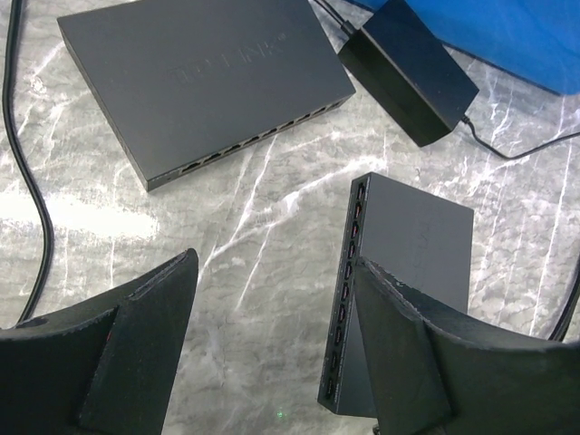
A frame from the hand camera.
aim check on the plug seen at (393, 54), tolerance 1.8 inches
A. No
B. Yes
A

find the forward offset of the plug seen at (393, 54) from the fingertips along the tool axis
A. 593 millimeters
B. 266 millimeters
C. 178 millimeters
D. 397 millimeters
C

